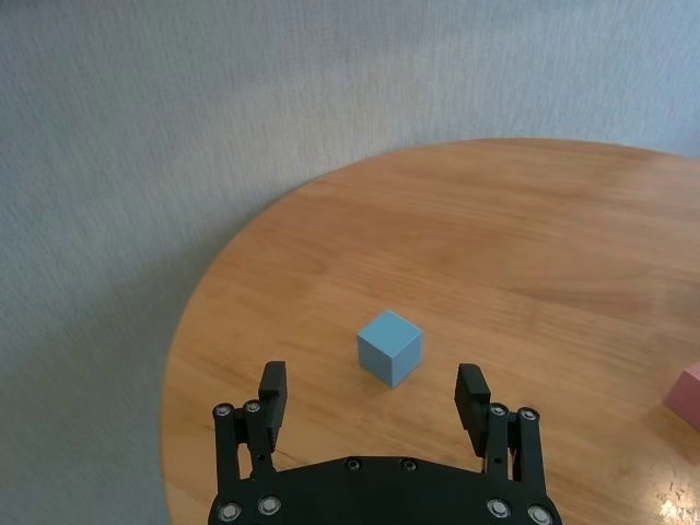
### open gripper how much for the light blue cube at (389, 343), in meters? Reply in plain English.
0.04 m, roughly.

